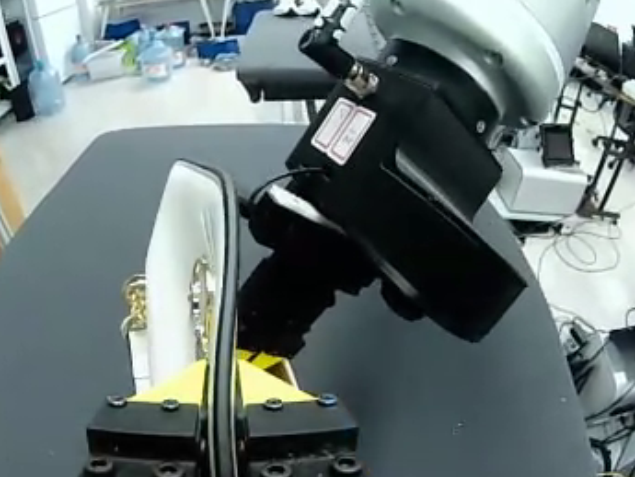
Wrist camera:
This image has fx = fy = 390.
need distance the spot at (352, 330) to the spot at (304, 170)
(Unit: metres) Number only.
0.250
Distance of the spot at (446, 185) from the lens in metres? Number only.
0.153
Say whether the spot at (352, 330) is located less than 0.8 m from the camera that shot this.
Yes.
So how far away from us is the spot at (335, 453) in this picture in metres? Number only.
0.080
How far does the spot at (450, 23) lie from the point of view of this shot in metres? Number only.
0.128
